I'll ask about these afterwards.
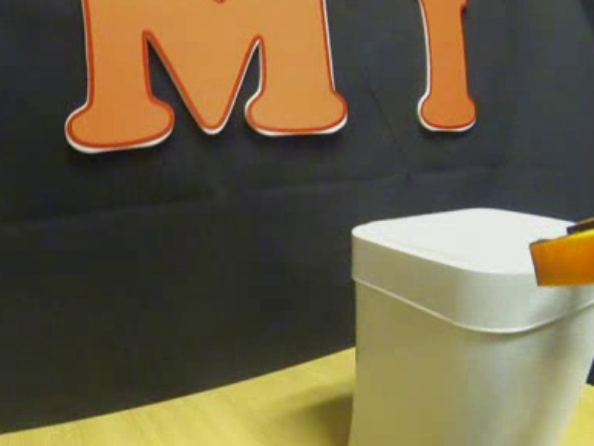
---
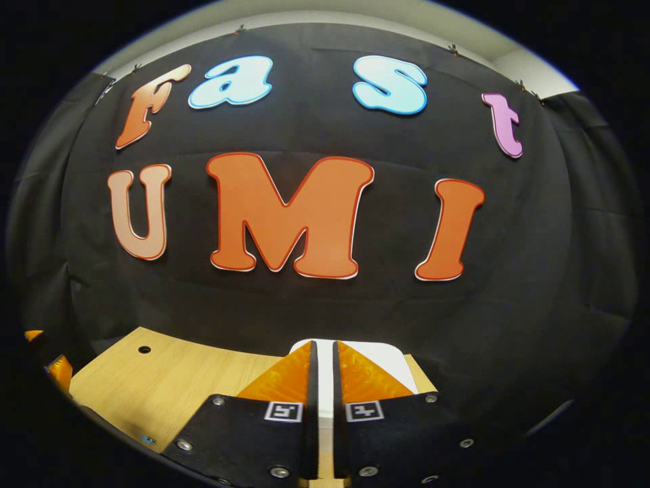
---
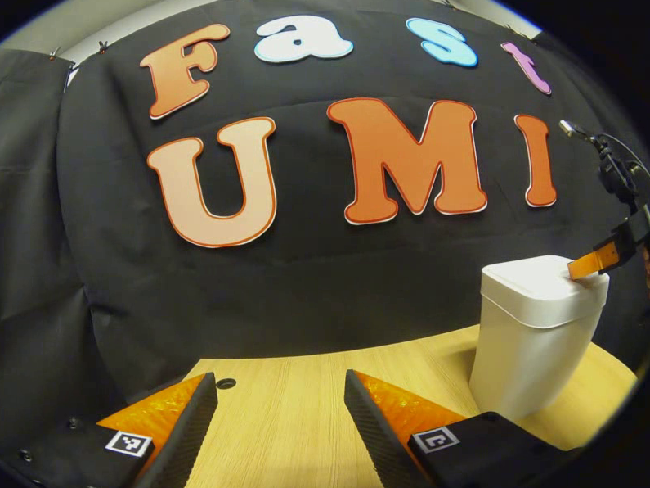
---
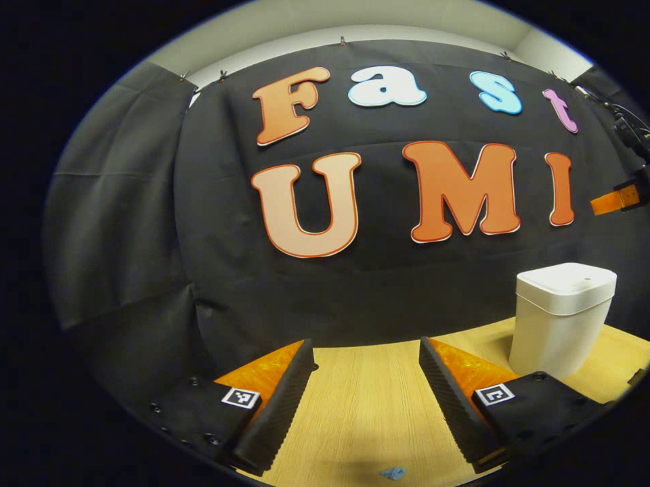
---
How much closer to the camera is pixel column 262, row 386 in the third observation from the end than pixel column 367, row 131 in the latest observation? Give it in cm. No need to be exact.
52
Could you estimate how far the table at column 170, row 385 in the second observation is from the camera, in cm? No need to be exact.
36
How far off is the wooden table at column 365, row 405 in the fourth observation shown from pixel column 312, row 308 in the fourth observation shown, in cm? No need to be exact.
41
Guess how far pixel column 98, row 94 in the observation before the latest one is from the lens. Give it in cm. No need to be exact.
50
